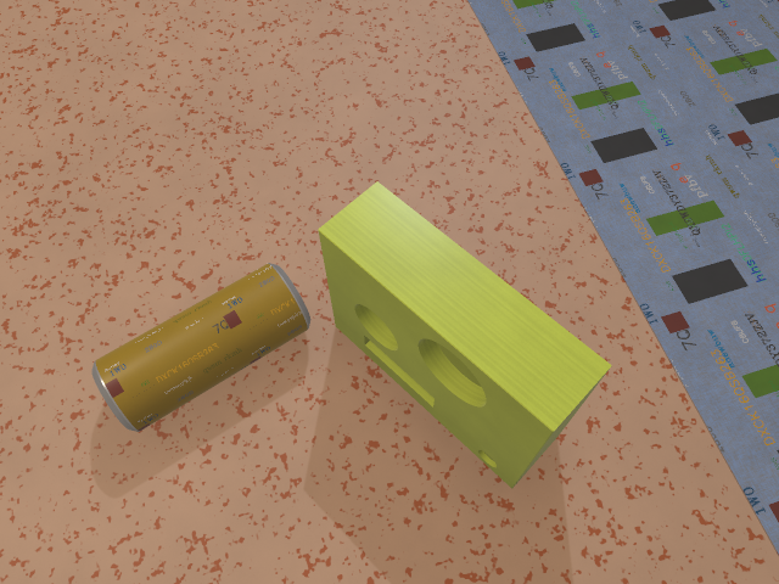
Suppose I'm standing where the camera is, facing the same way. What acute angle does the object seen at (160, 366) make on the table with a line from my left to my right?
35°
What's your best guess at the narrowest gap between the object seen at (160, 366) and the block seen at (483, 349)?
1.6 centimetres
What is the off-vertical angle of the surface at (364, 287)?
0°
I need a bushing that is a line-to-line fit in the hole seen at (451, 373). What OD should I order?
4.9 centimetres
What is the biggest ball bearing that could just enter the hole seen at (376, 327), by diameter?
3.7 centimetres
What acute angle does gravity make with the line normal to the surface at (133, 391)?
33°
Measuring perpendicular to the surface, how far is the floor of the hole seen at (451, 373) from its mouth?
1.3 centimetres
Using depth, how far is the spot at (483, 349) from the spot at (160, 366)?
20.2 centimetres
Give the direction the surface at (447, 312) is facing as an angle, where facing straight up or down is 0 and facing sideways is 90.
0°
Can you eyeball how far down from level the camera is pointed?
61°
